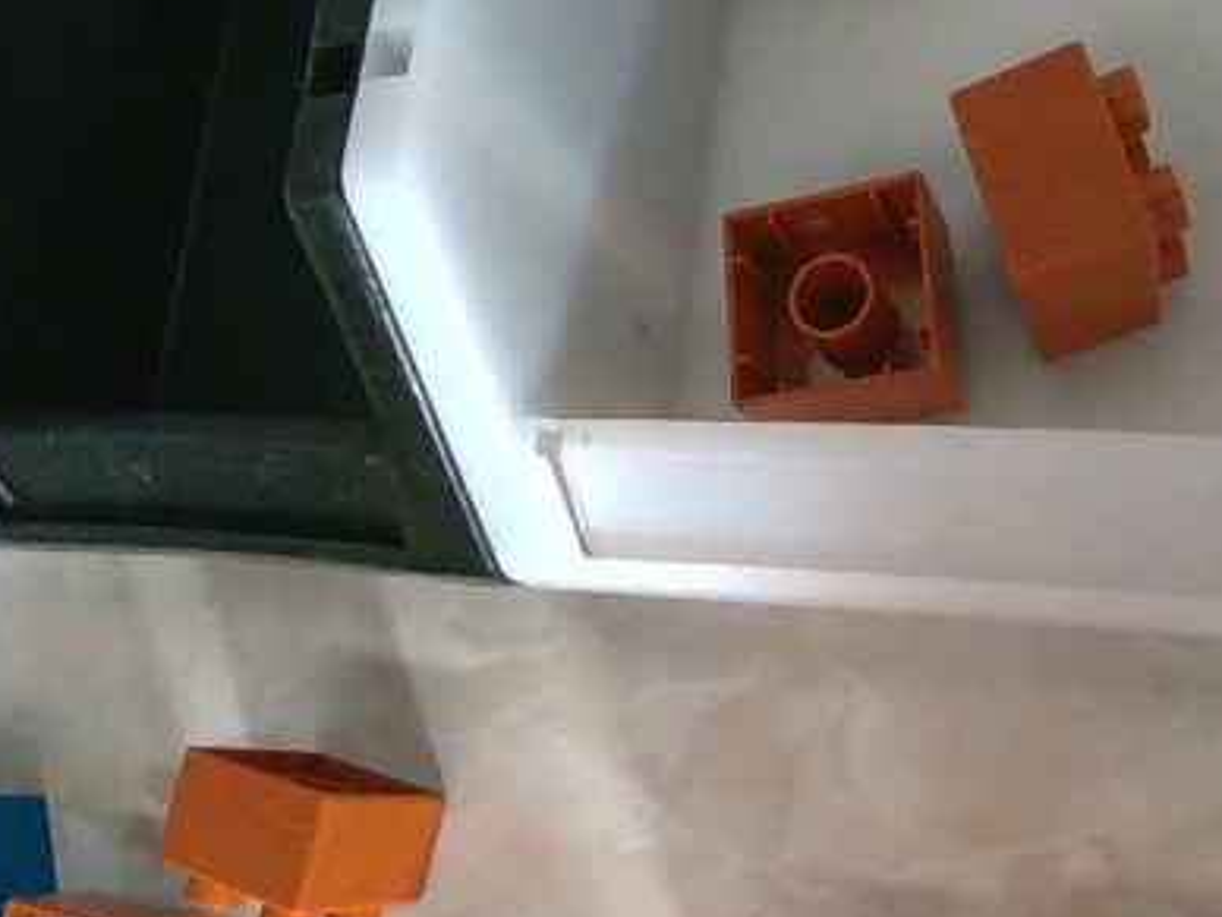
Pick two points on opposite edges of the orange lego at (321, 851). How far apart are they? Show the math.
True size: about 4.3 cm
Opposite edges: (168, 813), (425, 877)
Size in the image = sqrt((425 - 168)^2 + (877 - 813)^2) = 265 px
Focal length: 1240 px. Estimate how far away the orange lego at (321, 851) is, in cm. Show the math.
Depth = focal length * true size / size in the image = 1240 * 4.3 / 265 = 20.1 cm
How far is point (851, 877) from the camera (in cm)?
19.3
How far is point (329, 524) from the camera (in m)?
0.198
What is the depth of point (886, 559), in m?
0.162
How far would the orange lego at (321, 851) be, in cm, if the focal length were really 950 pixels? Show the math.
Depth = focal length * true size / size in the image = 950 * 4.3 / 265 = 15.4 cm
